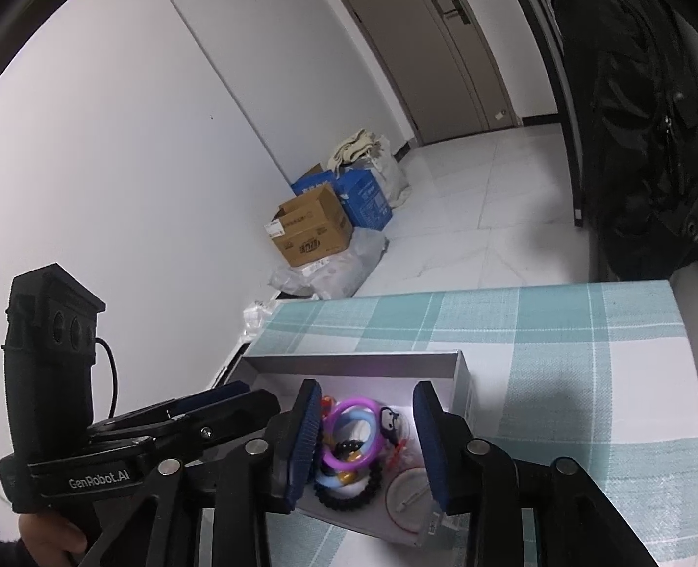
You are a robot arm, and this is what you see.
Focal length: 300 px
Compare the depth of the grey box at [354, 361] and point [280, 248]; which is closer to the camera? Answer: The grey box at [354, 361].
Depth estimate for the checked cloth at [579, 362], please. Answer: ~15.2 centimeters.
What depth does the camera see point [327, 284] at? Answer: ~105.2 centimeters.
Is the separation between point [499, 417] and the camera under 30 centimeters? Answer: Yes.
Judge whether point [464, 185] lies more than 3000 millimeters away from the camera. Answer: No.
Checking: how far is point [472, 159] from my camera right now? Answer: ~163.0 centimeters.
